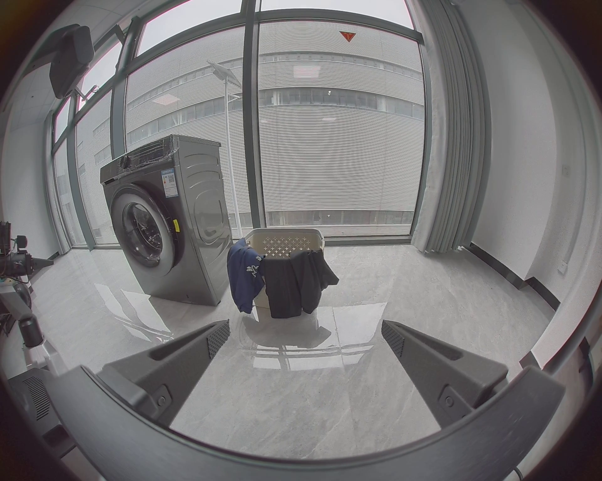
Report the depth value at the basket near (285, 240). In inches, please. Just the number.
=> 35.0
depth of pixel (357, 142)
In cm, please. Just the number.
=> 115.1
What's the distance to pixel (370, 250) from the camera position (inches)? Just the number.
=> 52.6
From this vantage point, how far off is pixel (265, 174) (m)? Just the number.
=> 1.250
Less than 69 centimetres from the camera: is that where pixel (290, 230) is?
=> No.
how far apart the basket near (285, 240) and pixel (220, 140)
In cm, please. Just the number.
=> 98.7
